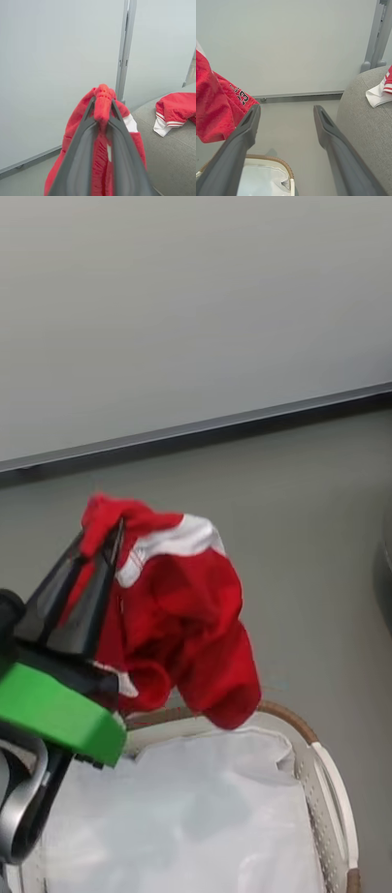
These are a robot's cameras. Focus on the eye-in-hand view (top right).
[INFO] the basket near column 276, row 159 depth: 38.9 cm
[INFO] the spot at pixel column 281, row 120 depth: 71.3 cm
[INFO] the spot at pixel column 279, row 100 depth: 84.9 cm
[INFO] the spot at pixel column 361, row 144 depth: 30.3 cm
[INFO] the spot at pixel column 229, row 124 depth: 19.7 cm
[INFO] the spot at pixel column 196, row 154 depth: 58.3 cm
